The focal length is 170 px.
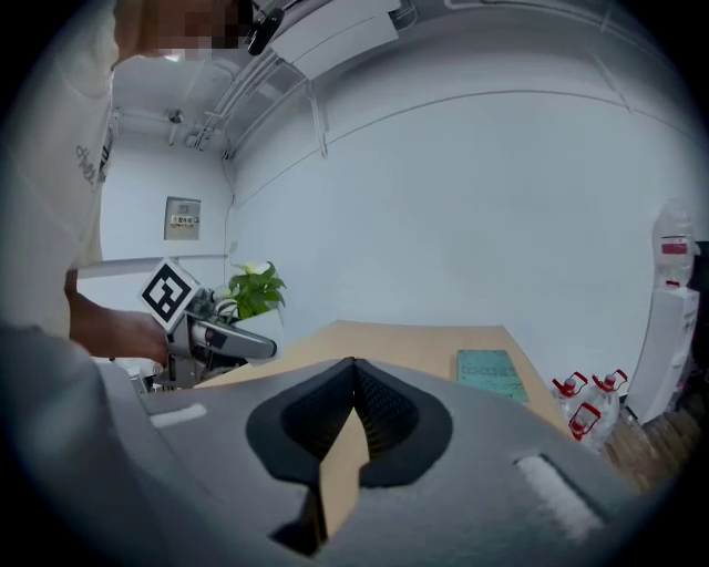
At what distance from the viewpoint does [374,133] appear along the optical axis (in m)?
0.904

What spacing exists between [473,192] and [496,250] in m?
0.320

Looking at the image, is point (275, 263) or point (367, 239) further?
point (275, 263)

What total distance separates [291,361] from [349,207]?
94.6 cm

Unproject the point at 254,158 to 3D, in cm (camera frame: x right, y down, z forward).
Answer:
(-121.4, -147.0, 157.8)

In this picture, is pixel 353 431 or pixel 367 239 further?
pixel 367 239

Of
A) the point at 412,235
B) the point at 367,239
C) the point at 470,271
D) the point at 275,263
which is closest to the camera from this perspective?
the point at 470,271

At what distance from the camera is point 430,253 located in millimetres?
842

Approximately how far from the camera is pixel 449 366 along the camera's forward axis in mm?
466

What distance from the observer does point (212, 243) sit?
1726 millimetres

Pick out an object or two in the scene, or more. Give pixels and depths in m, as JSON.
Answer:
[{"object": "plant", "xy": [257, 291], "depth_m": 0.203}]

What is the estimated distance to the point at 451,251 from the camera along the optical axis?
2.582 ft

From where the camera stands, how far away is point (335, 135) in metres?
1.049

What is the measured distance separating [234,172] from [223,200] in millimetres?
481

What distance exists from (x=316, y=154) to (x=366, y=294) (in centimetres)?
116.8

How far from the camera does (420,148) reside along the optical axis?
0.790 meters

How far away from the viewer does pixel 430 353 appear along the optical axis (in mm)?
562

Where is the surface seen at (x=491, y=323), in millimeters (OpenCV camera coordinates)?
(695, 221, 705)
